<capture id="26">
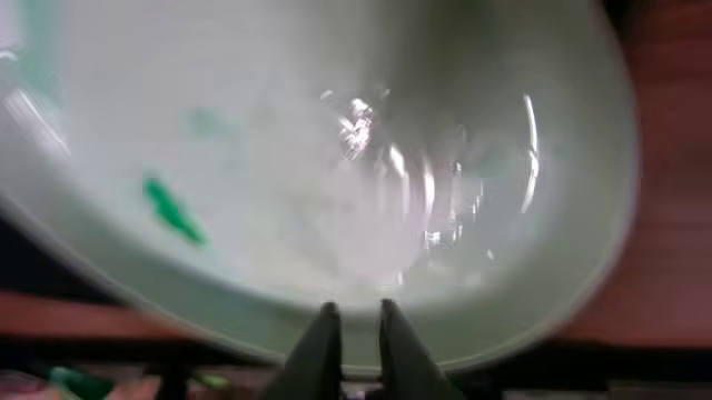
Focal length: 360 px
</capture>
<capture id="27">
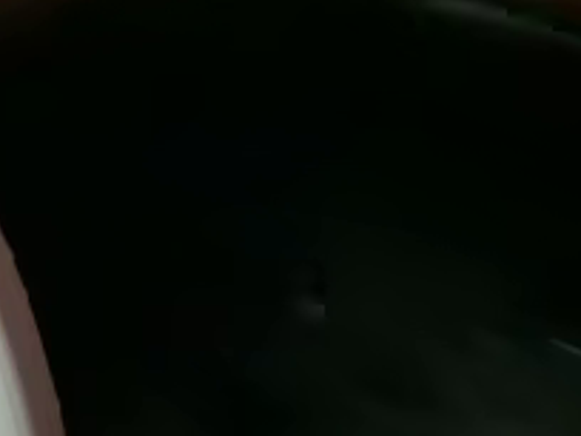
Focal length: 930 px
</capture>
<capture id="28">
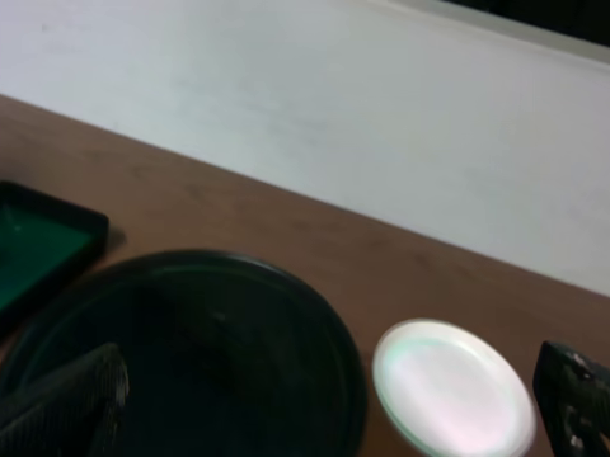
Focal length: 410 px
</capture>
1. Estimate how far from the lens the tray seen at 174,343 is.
47.2 centimetres.
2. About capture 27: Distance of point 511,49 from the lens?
25.0 centimetres.
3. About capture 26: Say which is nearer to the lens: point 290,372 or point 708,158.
Point 290,372.
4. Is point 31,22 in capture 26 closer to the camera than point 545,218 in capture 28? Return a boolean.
True
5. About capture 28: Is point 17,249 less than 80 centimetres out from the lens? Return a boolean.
True
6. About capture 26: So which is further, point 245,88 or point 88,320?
Point 88,320.
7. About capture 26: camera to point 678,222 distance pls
15.1 centimetres.
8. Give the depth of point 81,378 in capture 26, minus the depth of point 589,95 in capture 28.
-20.7 centimetres.
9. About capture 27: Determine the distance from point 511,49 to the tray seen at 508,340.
7.1 centimetres.
